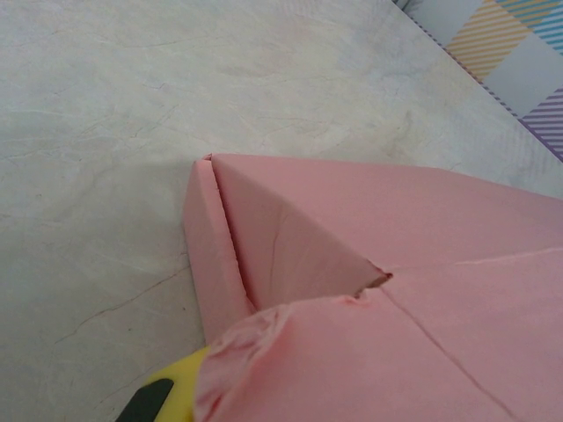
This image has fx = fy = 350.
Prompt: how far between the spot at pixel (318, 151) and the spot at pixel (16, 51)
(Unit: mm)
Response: approximately 182 mm

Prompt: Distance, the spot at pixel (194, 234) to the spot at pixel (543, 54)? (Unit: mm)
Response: approximately 591 mm

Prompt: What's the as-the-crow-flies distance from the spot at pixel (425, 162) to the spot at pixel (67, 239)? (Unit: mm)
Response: approximately 268 mm

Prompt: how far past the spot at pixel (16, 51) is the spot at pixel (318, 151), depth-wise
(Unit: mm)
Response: approximately 58 mm

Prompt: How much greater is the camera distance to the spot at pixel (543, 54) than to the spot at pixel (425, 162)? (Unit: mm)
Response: approximately 197 mm

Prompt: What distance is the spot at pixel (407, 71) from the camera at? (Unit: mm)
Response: approximately 403 mm

